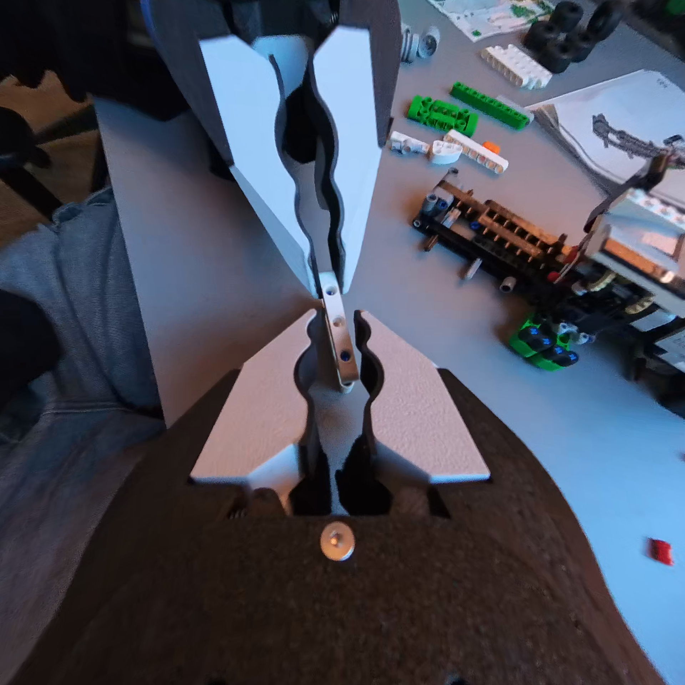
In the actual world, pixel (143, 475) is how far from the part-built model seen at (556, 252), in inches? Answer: 9.1in
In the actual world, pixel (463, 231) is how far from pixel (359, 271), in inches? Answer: 3.3in
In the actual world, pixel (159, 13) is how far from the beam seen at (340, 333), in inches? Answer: 5.2in
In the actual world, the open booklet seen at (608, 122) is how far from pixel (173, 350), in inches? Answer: 15.8in
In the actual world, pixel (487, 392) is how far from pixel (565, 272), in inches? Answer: 3.1in
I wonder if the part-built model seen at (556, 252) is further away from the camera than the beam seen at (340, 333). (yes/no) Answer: yes
